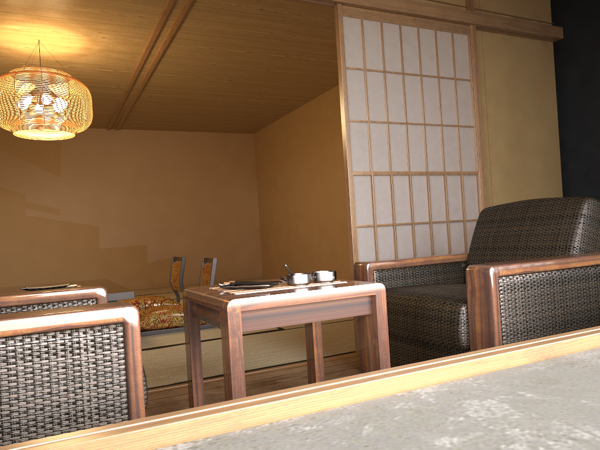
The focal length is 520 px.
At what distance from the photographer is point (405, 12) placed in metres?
3.04

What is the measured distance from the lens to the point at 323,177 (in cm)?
685

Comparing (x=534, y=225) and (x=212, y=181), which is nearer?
(x=534, y=225)

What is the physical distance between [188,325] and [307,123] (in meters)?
5.62

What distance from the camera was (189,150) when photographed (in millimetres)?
8490

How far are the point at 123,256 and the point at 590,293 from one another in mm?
7143

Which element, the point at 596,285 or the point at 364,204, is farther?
the point at 364,204

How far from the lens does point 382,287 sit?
1690mm

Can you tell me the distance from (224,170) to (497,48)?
5883mm

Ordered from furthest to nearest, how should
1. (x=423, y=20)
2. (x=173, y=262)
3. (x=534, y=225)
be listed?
(x=173, y=262) → (x=423, y=20) → (x=534, y=225)

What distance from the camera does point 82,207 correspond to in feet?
25.5

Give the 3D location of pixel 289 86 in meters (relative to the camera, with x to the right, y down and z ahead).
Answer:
(-0.12, -1.81, 6.31)

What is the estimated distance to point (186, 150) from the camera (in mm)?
8471

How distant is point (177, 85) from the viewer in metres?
5.99

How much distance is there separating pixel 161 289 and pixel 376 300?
21.8 ft

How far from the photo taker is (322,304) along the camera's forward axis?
1617 millimetres

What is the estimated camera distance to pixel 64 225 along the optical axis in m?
7.64

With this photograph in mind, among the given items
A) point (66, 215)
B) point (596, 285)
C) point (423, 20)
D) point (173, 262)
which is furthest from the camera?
point (66, 215)

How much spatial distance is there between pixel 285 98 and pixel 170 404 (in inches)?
210

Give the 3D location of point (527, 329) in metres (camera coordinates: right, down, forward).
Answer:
(0.78, 0.32, 1.79)

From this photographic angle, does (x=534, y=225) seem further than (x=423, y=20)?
No

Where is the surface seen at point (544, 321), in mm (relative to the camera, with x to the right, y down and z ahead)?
(862, 303, 1830)

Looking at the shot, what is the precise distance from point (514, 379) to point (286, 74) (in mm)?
5333
